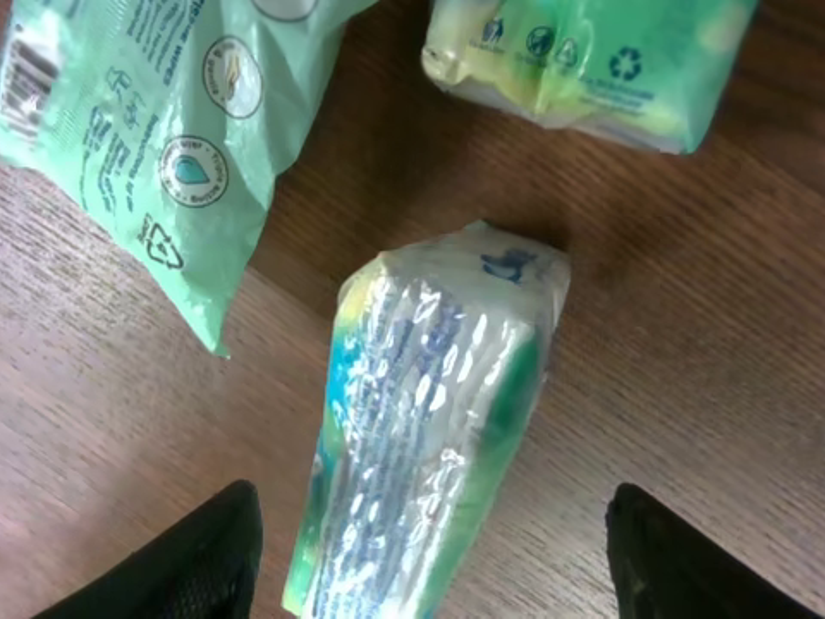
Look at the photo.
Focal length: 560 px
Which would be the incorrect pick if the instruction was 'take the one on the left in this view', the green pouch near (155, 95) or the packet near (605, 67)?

the packet

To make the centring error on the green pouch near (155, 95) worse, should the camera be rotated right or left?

right

